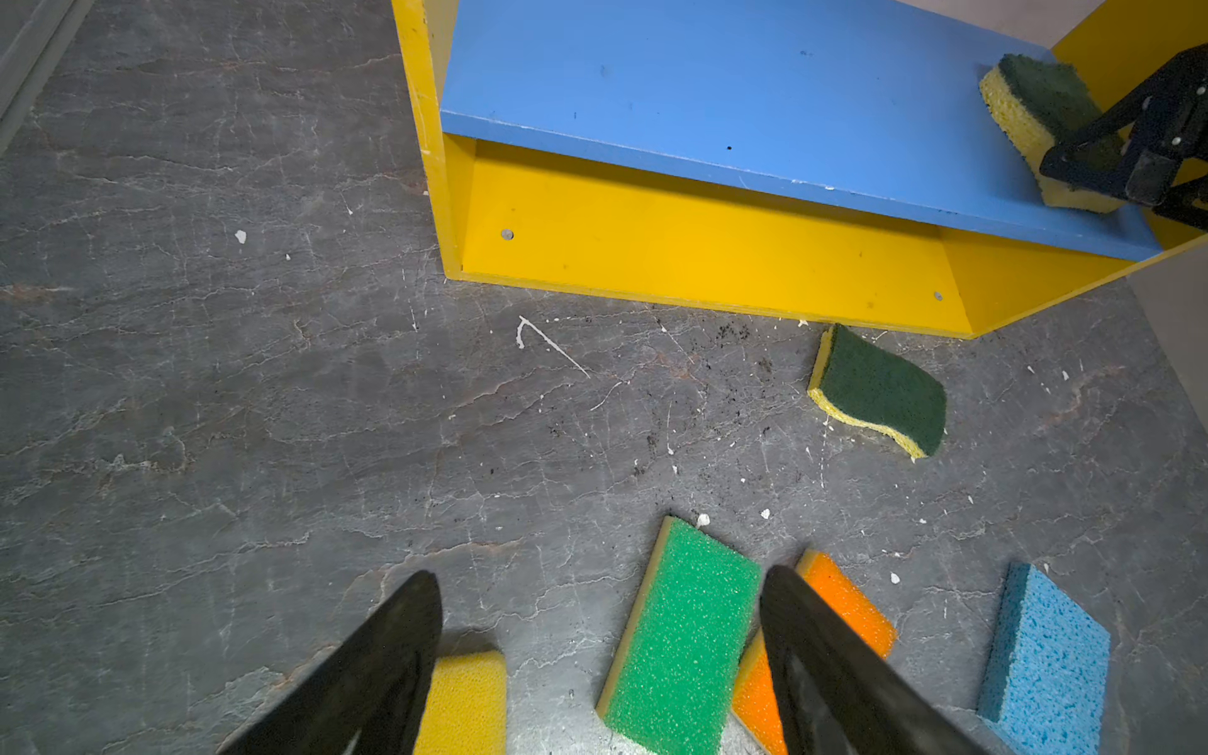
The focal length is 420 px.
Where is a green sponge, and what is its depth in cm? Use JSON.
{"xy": [669, 687], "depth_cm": 24.6}
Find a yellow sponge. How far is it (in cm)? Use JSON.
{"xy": [463, 725], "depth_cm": 21.5}
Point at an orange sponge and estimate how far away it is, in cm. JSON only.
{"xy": [757, 711], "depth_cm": 25.3}
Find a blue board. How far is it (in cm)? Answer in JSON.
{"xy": [820, 100], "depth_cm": 26.7}
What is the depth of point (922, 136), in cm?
28.0
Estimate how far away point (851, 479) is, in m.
0.343
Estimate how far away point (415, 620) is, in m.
0.084
